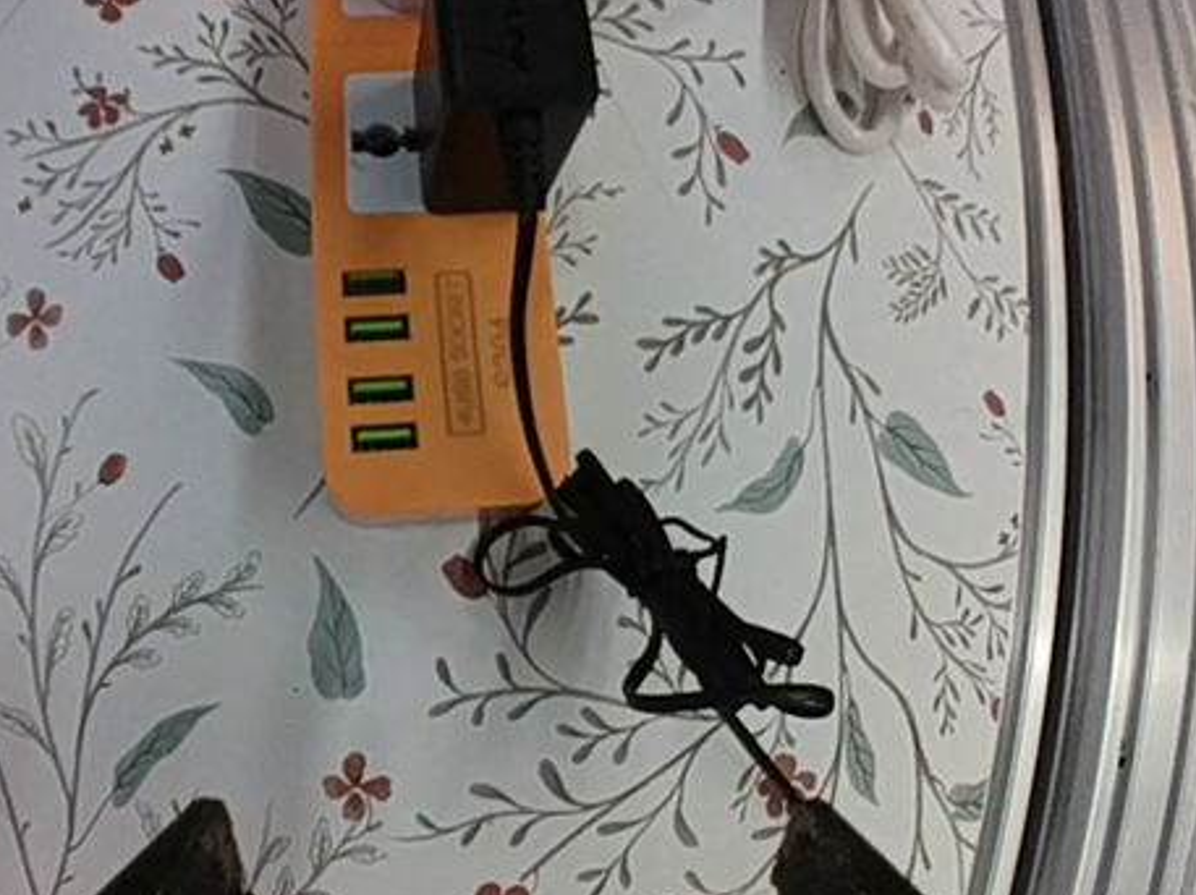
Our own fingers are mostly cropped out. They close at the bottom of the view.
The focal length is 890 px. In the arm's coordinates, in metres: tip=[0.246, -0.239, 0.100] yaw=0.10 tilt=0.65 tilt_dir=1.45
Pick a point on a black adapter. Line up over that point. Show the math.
Black adapter: at (506, 58)
Spot straight below the gripper: (439, 713)
Error right in the image ~ 0.003 m
Error up in the image ~ 0.113 m
Image right, in the arm's axes = (cos(yaw), sin(yaw)) = (cos(0.10), sin(0.10)) = (0.995, 0.100)
Image up, in the arm's axes = (-sin(yaw), cos(yaw)) = (-0.100, 0.995)
Move = error right * image right + error up * image up = 0.003 * (0.995, 0.100) + 0.113 * (-0.100, 0.995) = (-0.008, 0.113) m
Goal = tip + move = (0.246, -0.239) + (-0.008, 0.113) = (0.238, -0.126) m
Length of the move = sqrt((-0.008)**2 + 0.113**2) = 0.113 m
Lined up before the move (within 0.02 m)? 0.113 >= 0.02, so no
